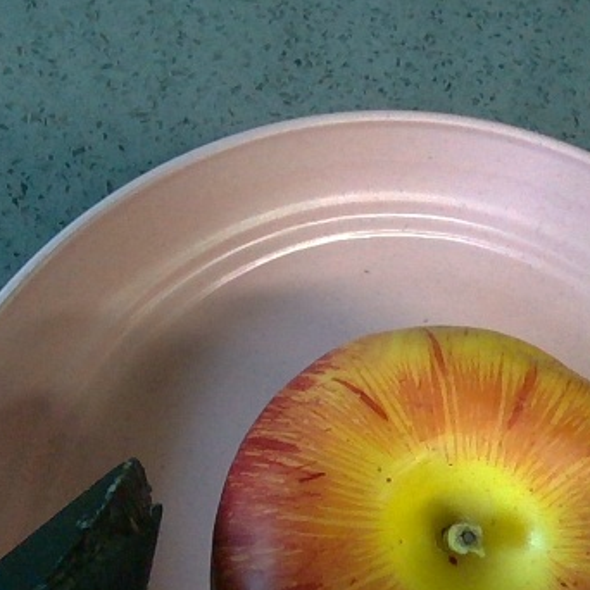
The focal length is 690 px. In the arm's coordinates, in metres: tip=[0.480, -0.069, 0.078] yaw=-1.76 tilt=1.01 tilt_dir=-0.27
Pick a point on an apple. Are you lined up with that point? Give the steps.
Apple: pixel (447, 537)
Where the gripper would land if lowered straight down: (425, 468)
Offset right in the picture ≈ -0.001 m
Offset up in the picture ≈ -0.012 m
Picture right, in the arm's axes = (cos(yaw), sin(yaw)) = (cos(-1.76), sin(-1.76)) = (-0.188, -0.982)
Picture up, in the arm's axes = (-sin(yaw), cos(yaw)) = (0.982, -0.188)
Move = offset right × picture right + offset up × picture up = -0.001 × (-0.188, -0.982) + (-0.012) × (0.982, -0.188) = (-0.012, 0.003) m
Target = tip + move = (0.480, -0.069) + (-0.012, 0.003) = (0.468, -0.066) m
Distance to move = √((-0.012)² + 0.003²) = 0.012 m
Lined up (within 0.02 m)? 0.012 < 0.02, so yes
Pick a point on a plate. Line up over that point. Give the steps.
Plate: pixel (145, 335)
Where the gripper would land if lowered straight down: (425, 468)
Offset right in the picture ≈ -0.051 m
Offset up in the picture ≈ 0.036 m
Picture right, in the arm's axes = (cos(yaw), sin(yaw)) = (cos(-1.76), sin(-1.76)) = (-0.188, -0.982)
Picture up, in the arm's axes = (-sin(yaw), cos(yaw)) = (0.982, -0.188)
Move = offset right × picture right + offset up × picture up = -0.051 × (-0.188, -0.982) + 0.036 × (0.982, -0.188) = (0.045, 0.043) m
Target = tip + move = (0.480, -0.069) + (0.045, 0.043) = (0.525, -0.026) m
Distance to move = √(0.045² + 0.043²) = 0.062 m
Lined up already (within 0.02 m)? 0.062 ≥ 0.02, so no
